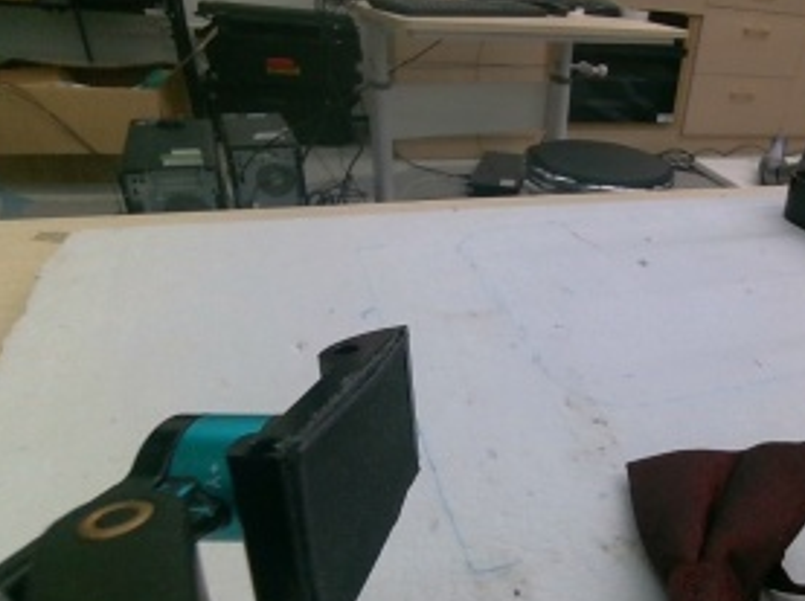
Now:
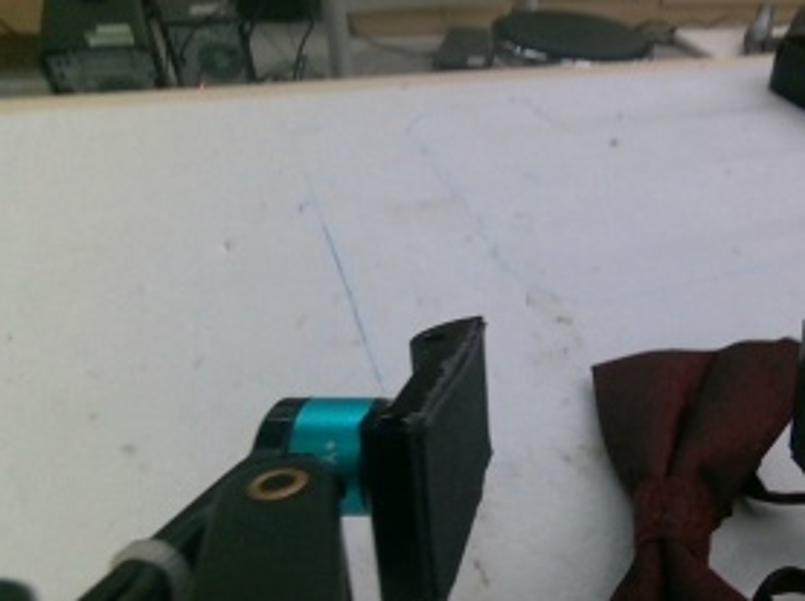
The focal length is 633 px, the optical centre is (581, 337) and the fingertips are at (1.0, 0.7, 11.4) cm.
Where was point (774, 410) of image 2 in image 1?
[796, 505]
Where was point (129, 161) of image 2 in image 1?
[215, 271]
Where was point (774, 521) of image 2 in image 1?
out of view
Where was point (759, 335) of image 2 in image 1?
[782, 438]
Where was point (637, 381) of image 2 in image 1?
[669, 477]
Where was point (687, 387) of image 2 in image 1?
[715, 483]
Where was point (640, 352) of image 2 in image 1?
[671, 451]
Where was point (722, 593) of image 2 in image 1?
out of view
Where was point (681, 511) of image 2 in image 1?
[713, 592]
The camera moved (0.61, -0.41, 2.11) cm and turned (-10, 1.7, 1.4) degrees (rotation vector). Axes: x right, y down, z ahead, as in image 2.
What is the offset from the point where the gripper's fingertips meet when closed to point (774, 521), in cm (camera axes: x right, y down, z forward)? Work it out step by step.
Same point in image 1: out of view, so can't triangulate
Depth ≈ 15.6 cm
Right of the camera = (x - centre x) · depth / focal length = (774 - 581) · 15.6 / 633 = 4.8 cm
Down from the camera = (y - centre y) · depth / focal length = (521 - 337) · 15.6 / 633 = 4.5 cm
From the fingertips = (right, down, depth) - fingertips = (4.8, 4.5, 15.6) - (1.0, 0.7, 11.4) = (3.8, 3.8, 4.2) cm
Would closing now pinch that exact spot? no
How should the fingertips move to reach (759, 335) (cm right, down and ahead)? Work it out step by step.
Same point in image 1: (782, 438)
Lens distortion: small, but the parallax is too slight for a reliable depth
Depth ≈ 21.2 cm
Right of the camera = (x - centre x) · depth / focal length = (759 - 581) · 21.2 / 633 = 6.0 cm
Down from the camera = (y - centre y) · depth / focal length = (335 - 337) · 21.2 / 633 = -0.1 cm
From the fingertips = (right, down, depth) - fingertips = (6.0, -0.1, 21.2) - (1.0, 0.7, 11.4) = (5.0, -0.8, 9.8) cm
Would closing now pinch that exact spot? no
